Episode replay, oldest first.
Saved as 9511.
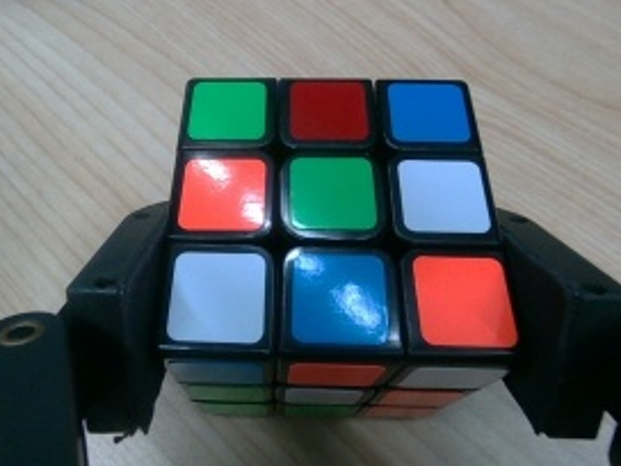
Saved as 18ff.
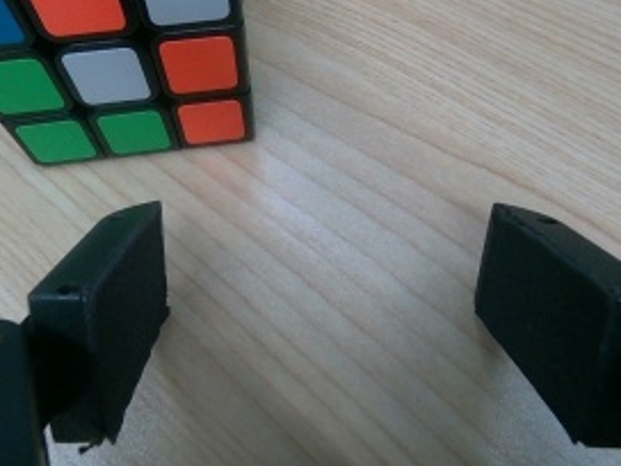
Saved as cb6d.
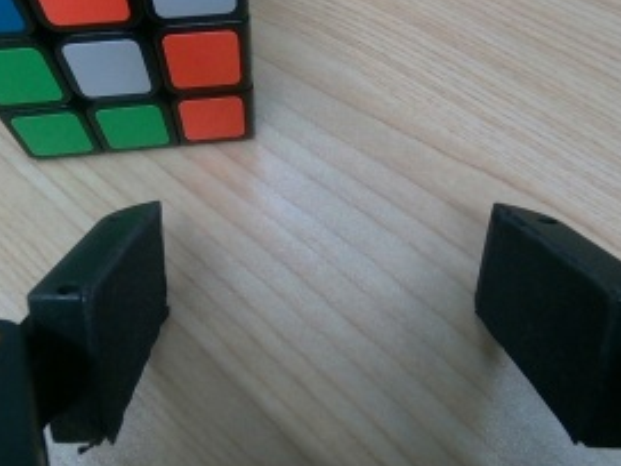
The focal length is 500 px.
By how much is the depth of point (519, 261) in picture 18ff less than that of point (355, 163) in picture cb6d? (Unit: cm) 4.0
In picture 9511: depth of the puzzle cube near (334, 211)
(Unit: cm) 7.3
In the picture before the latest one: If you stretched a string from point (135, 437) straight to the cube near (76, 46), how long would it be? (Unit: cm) 7.5
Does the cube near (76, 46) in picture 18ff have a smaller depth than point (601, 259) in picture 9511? Yes
